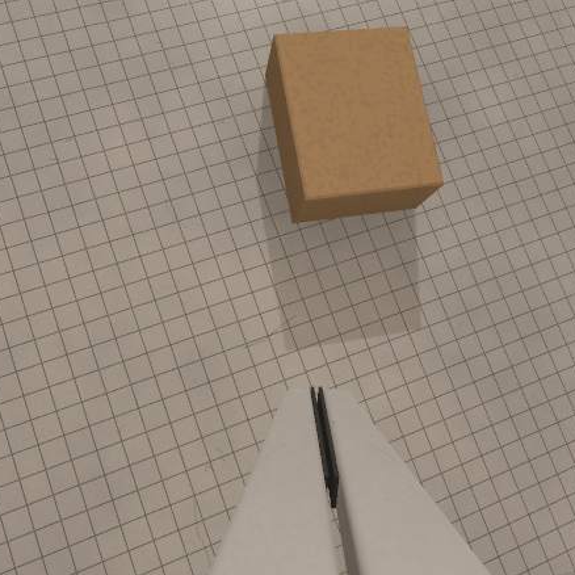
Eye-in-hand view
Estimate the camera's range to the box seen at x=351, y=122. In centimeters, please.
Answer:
18.6 centimeters
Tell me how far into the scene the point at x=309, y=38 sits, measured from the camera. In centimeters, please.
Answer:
19.0 centimeters
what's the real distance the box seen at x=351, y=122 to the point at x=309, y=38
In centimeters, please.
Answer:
3.5 centimeters
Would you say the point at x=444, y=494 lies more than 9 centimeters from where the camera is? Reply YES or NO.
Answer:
YES
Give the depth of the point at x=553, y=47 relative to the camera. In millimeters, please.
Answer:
241 millimeters
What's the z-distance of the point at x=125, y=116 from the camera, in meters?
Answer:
0.199 meters
